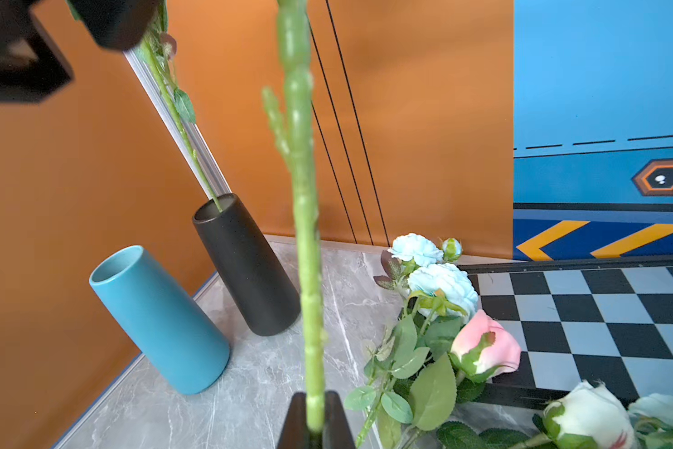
### Towing the black vase at (256, 280) and the pink flower at (486, 349) away from the lens together, is the pink flower at (486, 349) the trailing one?
Yes.

### On a mirror-reversed display of this view, which side of the pink flower at (486, 349) would the black vase at (256, 280) show up on, right or left?
Right.

### To stop the teal vase at (147, 302) from being pushed sideways into the pink flower at (486, 349), which side of the teal vase at (147, 302) should a stopper go on, left or right, as the camera sees it?
Right.

### Which thirds line would the teal vase at (147, 302) have to cross the centre of the frame to reach: left or right?
Right.

### When painting this scene from back to front, would the black vase at (256, 280) be painted after the pink flower at (486, 349)?
No.

